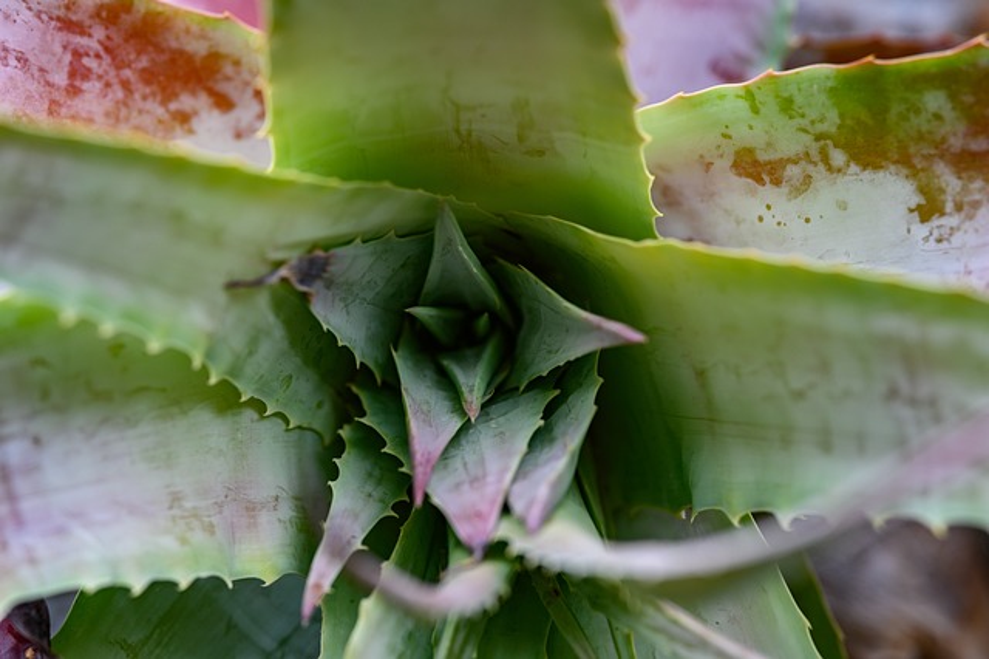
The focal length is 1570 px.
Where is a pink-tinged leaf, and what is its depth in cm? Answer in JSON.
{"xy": [353, 508], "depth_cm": 36.0}
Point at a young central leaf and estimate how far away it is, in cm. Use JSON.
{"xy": [425, 409], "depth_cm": 35.9}
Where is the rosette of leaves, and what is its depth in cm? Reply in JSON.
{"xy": [452, 387], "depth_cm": 37.2}
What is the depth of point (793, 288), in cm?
33.1
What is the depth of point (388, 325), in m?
0.381
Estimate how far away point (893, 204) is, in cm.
40.5
